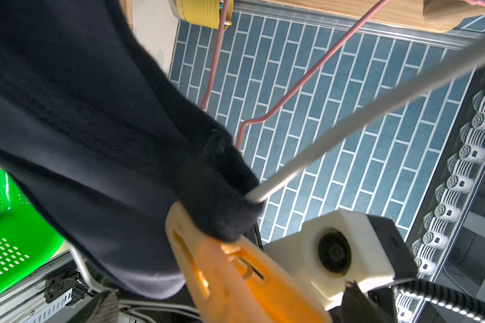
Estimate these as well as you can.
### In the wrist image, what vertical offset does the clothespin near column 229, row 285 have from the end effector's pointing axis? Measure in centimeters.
Looks like 2.7cm up.

